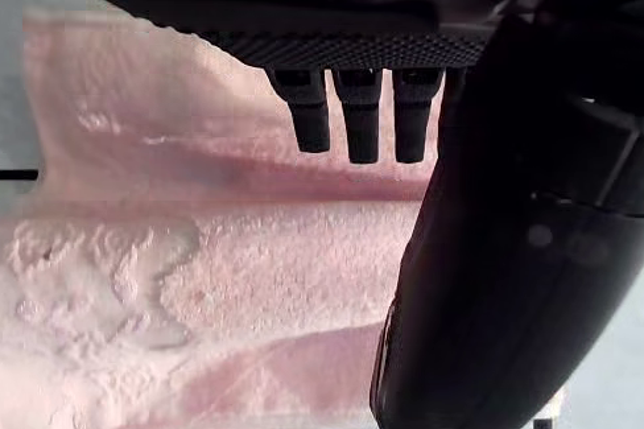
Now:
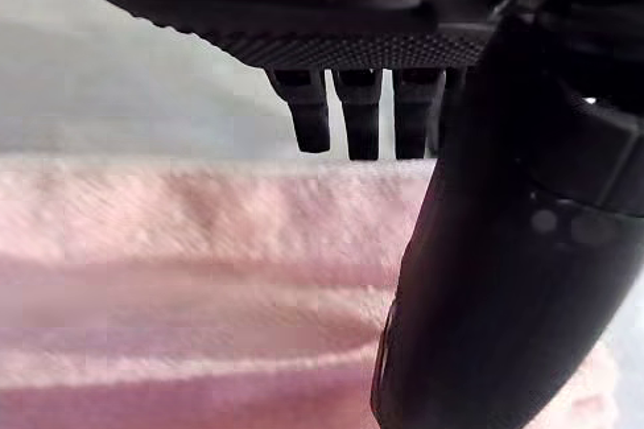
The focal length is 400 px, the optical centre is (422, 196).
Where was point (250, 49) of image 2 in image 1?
on the gripper
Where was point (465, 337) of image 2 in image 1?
on the gripper
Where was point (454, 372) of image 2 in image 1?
on the gripper
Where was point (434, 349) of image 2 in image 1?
on the gripper
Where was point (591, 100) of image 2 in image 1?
on the gripper
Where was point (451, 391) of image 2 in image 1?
on the gripper
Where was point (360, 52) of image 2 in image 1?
on the gripper
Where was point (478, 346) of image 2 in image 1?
on the gripper
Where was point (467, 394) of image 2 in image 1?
on the gripper
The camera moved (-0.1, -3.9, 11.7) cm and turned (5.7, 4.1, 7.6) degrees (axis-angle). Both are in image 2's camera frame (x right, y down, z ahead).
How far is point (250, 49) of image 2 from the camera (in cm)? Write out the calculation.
Match in image 1: it moves with the camera, so can't triangulate
Depth ≈ 6.8 cm
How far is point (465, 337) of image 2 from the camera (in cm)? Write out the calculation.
Match in image 1: it moves with the camera, so can't triangulate
Depth ≈ 5.8 cm
